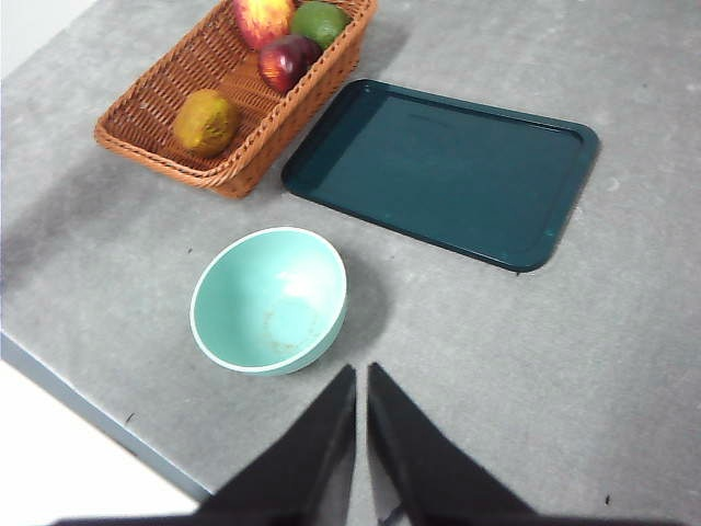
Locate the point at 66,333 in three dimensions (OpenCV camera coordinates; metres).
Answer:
(-0.267, 0.066, 0.452)

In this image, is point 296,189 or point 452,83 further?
point 452,83

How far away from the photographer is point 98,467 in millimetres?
379

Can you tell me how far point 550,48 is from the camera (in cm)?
51.5

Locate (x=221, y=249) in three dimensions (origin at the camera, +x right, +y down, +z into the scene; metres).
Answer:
(-0.130, -0.012, 0.467)

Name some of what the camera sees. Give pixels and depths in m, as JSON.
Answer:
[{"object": "mint-green bowl", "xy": [271, 299], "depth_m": 0.422}, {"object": "golden fruit", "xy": [205, 122], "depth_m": 0.481}, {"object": "plate", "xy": [449, 169], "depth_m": 0.456}]

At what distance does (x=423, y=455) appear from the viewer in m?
0.080

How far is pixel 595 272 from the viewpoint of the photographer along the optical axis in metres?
0.379

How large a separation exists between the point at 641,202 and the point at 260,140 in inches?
12.86

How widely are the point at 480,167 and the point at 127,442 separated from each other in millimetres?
374

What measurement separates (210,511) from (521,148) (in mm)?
441

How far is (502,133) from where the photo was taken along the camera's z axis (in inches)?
18.30

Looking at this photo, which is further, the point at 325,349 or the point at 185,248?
the point at 185,248

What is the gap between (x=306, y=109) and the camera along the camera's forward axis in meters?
0.508

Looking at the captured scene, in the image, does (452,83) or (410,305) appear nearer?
(410,305)

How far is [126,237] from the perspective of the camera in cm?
50.0

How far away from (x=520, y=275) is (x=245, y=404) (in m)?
0.237

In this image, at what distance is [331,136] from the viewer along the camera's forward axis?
20.11 inches
